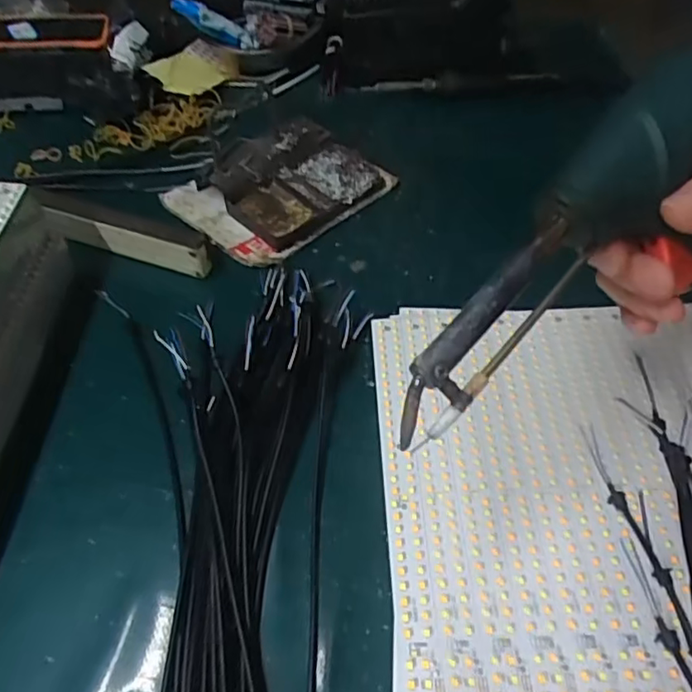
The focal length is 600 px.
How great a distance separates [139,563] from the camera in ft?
0.954

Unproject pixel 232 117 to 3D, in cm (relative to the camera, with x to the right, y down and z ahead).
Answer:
(-10.3, -20.6, 54.2)

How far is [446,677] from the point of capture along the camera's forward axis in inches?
9.95

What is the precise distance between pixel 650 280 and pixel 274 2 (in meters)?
0.461

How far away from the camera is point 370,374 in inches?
14.30

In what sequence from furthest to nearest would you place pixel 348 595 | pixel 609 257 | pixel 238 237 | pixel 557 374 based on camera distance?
pixel 238 237
pixel 557 374
pixel 348 595
pixel 609 257

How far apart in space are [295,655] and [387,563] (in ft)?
0.192

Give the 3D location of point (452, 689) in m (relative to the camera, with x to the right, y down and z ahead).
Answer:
(0.044, 0.143, 0.250)

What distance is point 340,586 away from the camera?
0.284 m

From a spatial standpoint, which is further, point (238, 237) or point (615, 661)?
point (238, 237)

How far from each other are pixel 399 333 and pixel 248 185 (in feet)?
0.573

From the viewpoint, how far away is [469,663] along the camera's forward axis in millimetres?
255

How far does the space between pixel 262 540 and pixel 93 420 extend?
0.129 meters

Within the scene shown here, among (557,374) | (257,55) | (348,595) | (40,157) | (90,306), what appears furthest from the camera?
(257,55)

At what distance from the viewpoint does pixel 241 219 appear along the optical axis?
1.481ft

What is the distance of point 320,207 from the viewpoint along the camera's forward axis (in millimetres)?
450

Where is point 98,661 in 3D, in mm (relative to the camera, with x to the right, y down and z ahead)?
(-109, 139, 265)

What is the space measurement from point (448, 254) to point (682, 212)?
21.4 cm

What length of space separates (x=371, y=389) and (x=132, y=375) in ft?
0.477

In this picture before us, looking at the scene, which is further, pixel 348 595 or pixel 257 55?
pixel 257 55

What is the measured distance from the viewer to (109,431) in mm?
343

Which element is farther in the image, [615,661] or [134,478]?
[134,478]

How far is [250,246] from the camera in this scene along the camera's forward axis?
43.5cm
